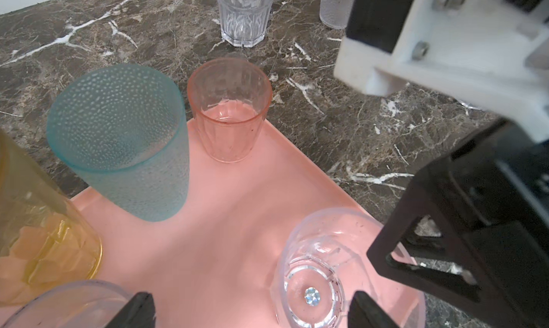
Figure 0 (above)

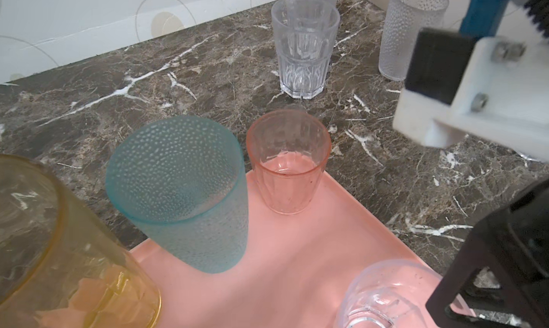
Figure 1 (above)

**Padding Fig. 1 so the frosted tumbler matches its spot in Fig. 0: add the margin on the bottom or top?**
bottom

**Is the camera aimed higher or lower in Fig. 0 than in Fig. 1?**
lower

